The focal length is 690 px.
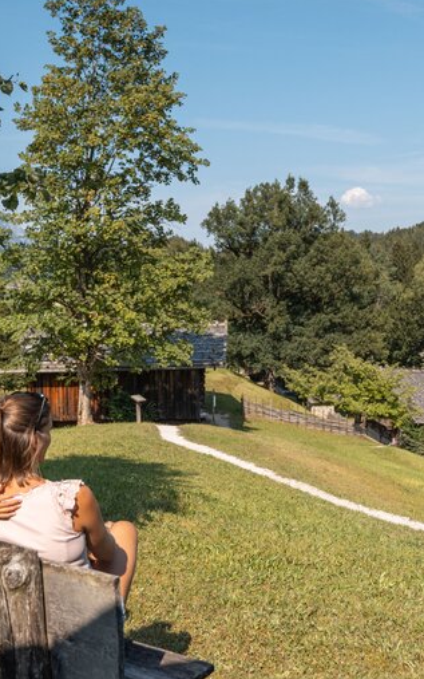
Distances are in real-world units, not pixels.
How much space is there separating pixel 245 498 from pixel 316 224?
48690 millimetres

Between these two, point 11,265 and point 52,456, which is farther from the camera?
point 11,265

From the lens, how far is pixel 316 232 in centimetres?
6150

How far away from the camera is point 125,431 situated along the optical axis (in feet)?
85.8

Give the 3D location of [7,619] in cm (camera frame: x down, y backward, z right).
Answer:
(136, -338, -99)

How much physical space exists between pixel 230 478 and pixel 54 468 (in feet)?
14.9

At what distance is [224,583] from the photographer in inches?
347

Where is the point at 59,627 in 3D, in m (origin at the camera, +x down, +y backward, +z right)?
(1.37, -3.33, -0.73)

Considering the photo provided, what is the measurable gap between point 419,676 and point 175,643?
2456 mm

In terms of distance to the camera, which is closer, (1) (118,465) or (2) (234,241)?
(1) (118,465)

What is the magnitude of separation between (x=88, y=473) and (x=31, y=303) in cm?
1390

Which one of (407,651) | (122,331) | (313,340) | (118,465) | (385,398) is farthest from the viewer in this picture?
(313,340)

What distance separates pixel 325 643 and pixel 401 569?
328cm

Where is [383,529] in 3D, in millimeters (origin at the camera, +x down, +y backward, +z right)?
(4072, -14756, 3671)

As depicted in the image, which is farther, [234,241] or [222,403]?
[234,241]

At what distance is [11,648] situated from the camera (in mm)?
3396

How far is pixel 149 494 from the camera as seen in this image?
534 inches

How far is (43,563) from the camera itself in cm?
331

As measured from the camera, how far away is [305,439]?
38.6m

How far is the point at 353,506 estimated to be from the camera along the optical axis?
20388 millimetres

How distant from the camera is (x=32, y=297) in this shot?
2790 cm

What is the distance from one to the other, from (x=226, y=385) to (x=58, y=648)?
5381cm

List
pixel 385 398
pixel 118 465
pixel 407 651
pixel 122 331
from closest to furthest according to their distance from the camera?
1. pixel 407 651
2. pixel 118 465
3. pixel 122 331
4. pixel 385 398
